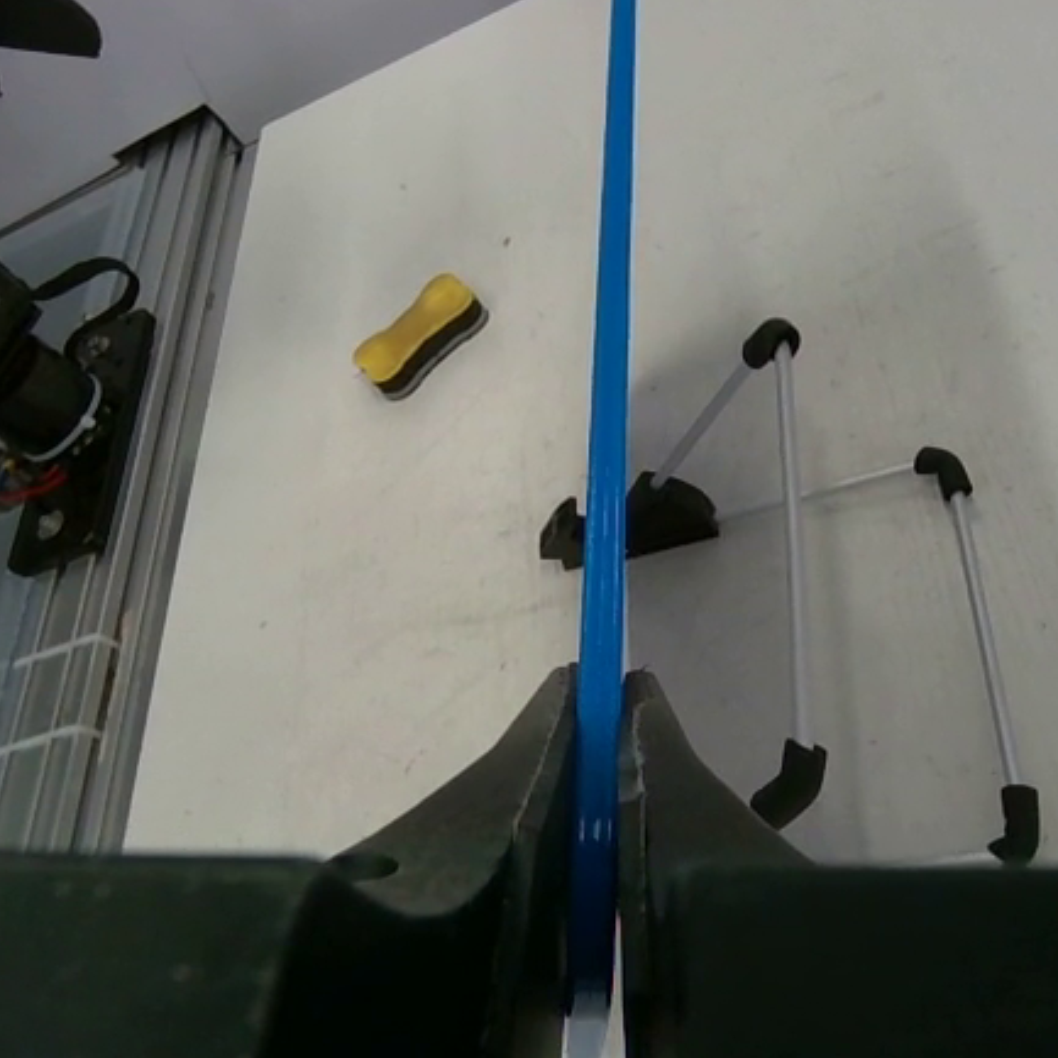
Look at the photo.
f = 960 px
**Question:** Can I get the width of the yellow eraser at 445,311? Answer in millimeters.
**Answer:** 34 millimeters.

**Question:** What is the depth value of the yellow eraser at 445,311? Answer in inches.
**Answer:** 19.9 inches.

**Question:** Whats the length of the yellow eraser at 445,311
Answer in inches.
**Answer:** 2.8 inches.

